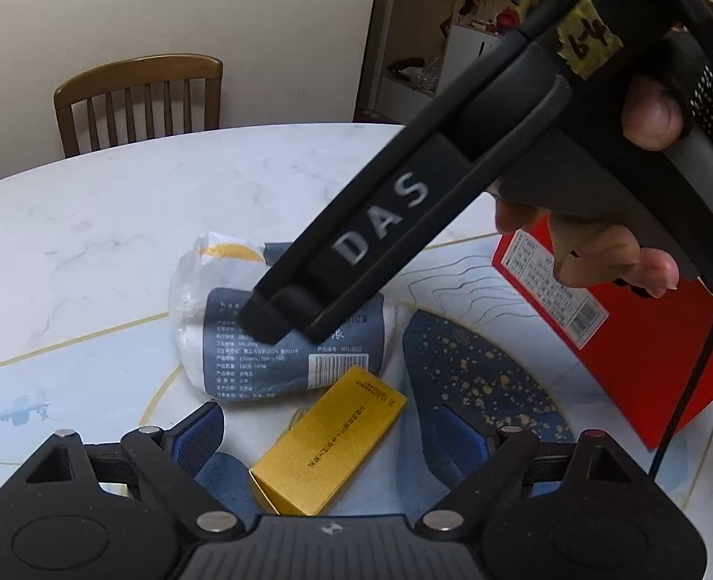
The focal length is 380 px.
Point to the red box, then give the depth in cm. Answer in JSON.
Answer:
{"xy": [644, 353], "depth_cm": 20.1}

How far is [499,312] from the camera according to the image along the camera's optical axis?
27.2 cm

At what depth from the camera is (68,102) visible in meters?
0.66

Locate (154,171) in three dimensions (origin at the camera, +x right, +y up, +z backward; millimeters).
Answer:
(-205, 125, -345)

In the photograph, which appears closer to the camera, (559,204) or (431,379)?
(559,204)

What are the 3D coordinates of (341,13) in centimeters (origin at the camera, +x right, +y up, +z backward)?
(-3.3, 89.2, -100.6)

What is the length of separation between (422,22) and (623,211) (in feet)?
10.30

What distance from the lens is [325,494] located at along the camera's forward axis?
12.6 cm

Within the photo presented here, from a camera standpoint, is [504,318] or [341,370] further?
[504,318]

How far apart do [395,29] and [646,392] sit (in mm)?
3142

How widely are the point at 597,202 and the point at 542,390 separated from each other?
155 millimetres

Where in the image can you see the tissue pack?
[283, 353]

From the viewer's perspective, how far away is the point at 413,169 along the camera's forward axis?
0.07 m

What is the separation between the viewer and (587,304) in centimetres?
23.9

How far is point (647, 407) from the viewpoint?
199mm

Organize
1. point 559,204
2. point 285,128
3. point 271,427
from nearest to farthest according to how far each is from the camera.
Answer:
point 559,204, point 271,427, point 285,128

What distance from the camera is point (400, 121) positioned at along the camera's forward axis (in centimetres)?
279.0

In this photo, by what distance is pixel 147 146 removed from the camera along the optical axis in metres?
0.39

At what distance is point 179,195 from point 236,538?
0.32 metres

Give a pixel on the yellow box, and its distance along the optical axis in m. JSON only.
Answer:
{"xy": [330, 454], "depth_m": 0.139}
